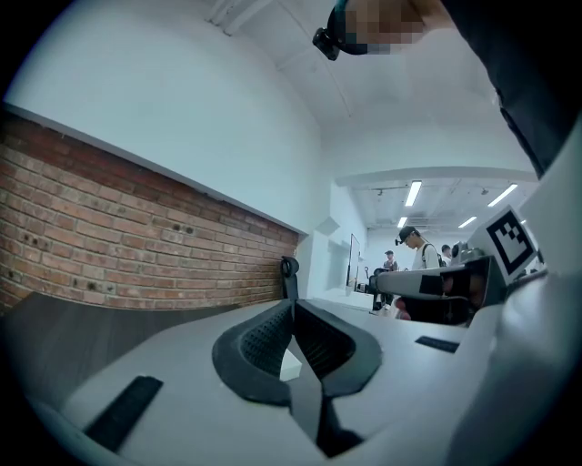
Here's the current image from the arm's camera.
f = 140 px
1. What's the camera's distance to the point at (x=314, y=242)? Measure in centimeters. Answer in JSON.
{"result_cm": 145.9}
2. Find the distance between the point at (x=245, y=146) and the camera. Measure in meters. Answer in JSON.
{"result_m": 0.788}
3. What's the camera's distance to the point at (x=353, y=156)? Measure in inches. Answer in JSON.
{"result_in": 58.0}
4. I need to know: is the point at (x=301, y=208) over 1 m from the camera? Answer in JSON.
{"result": true}
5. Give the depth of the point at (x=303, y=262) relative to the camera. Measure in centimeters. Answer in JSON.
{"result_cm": 143.7}
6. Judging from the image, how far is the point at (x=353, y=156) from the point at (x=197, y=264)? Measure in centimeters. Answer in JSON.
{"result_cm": 187.7}
